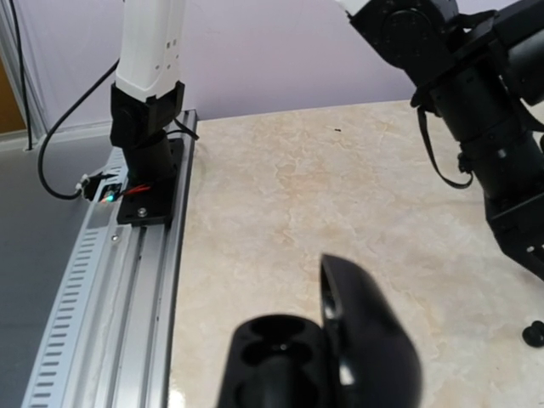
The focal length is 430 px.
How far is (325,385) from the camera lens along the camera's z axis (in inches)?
3.23

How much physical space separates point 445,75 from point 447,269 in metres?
0.205

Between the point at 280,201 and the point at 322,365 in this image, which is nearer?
the point at 322,365

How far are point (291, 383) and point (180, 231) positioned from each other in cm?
43.7

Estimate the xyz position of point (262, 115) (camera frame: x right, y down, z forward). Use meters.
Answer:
(-0.010, -0.152, 0.730)

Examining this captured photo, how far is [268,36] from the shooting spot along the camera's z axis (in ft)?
2.304

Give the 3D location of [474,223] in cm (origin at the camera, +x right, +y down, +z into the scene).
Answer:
(23.6, 2.2, 46.6)

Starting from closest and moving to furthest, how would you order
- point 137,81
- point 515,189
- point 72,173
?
point 515,189 < point 137,81 < point 72,173

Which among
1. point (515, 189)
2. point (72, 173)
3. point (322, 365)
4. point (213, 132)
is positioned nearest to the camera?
point (322, 365)

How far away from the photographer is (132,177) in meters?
0.563

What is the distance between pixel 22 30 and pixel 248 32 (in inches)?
15.18

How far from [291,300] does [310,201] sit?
0.509 feet

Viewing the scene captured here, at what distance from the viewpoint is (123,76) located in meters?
0.465

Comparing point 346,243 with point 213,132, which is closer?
point 346,243

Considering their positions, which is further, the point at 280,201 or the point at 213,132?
the point at 213,132

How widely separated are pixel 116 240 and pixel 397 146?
405 millimetres

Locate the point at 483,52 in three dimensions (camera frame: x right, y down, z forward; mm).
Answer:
(156, -110, 285)

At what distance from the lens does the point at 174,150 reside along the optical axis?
0.641 m

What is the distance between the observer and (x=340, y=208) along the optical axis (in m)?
0.509

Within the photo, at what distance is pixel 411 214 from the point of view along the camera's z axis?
49.0 cm

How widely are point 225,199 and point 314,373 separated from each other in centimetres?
46.6

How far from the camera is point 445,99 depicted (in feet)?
1.021

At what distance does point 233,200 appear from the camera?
54.2 cm
